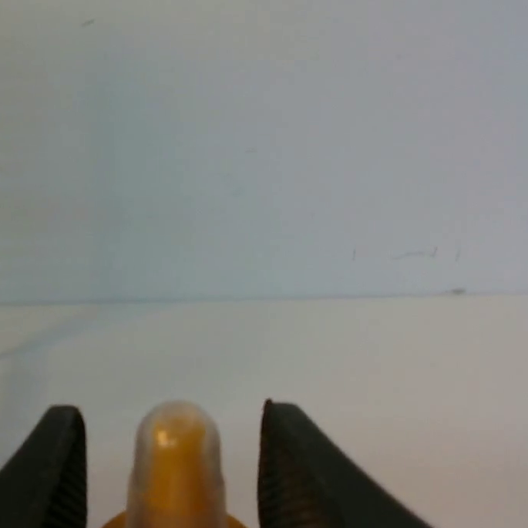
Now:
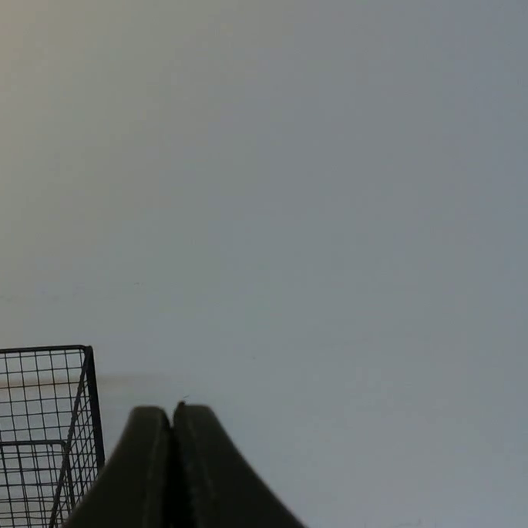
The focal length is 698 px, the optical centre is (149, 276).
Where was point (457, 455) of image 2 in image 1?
[522, 157]
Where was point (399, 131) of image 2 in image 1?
out of view
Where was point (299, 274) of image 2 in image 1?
out of view
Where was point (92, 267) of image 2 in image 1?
out of view
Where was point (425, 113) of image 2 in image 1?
out of view
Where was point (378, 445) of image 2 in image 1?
[405, 135]
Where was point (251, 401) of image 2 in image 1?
[211, 40]
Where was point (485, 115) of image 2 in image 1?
out of view
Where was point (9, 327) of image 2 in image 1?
out of view
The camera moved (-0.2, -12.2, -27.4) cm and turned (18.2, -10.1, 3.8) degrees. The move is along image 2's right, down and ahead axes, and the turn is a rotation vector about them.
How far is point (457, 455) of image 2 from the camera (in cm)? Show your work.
In image 1: (522, 157)
Lens distortion: small
Corrected for the turn = (522, 157) rotated by (-18.2, 10.1, -3.8) degrees = (692, 348)
Shift in x = 692 - 457 = 235 px
Pixels from centre = 692 - 149 = 543 px
Depth = (focal length × move right - pixels from centre × move ahead) / shift = (698 × (-0.2) - 543 × (-27.4)) / 235 = (-139.6 - (-14878.2)) / 235 = 14738.6 / 235 = 62.7 cm
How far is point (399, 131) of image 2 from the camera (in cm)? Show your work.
In image 1: out of view, so can't triangulate
Depth ≈ 57.1 cm
